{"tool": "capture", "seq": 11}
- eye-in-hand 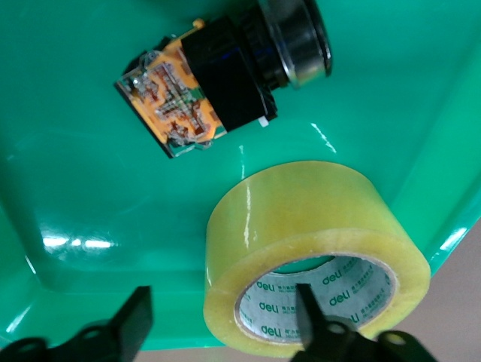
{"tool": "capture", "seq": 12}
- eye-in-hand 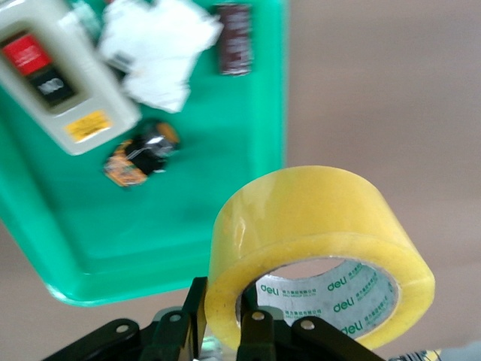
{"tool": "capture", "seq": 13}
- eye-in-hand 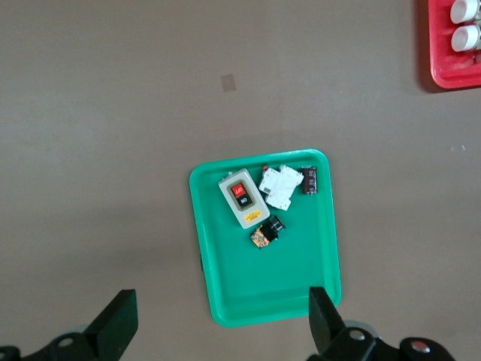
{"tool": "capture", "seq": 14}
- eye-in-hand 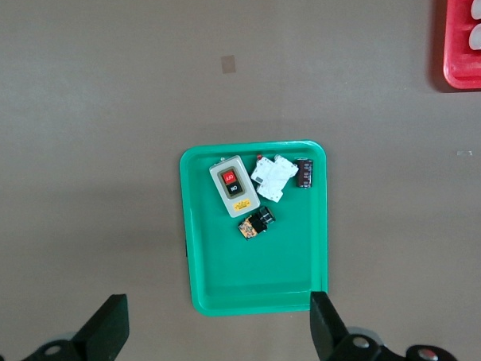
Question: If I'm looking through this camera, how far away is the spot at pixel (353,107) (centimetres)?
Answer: 56.4

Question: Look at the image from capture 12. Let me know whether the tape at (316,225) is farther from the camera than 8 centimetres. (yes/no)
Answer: Yes.

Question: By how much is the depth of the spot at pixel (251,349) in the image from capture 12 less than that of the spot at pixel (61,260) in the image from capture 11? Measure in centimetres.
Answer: 8.7

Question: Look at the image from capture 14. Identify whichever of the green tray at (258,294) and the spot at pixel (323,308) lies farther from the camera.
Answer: green tray at (258,294)

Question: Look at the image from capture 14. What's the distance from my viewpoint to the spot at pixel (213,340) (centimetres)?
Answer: 64.2

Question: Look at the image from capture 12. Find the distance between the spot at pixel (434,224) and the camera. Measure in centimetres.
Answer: 43.7

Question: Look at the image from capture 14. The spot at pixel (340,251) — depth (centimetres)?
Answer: 61.1

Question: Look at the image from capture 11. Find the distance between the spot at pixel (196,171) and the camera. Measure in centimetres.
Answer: 14.6

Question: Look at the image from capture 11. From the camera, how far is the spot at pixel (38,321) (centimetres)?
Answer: 18.1

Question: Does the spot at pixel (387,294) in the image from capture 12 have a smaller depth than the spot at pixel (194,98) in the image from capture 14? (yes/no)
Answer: Yes.

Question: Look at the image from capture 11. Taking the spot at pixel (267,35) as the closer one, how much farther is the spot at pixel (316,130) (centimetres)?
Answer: 5.1

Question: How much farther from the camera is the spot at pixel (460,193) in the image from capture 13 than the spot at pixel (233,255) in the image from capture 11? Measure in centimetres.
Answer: 46.6

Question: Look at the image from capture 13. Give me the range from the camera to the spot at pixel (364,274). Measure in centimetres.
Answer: 60.8

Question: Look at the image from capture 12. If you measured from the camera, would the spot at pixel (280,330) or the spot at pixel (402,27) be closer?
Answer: spot at pixel (280,330)

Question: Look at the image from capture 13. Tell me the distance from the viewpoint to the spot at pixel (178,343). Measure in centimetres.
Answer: 61.2

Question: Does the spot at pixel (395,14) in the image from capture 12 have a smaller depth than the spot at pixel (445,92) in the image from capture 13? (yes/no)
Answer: Yes.

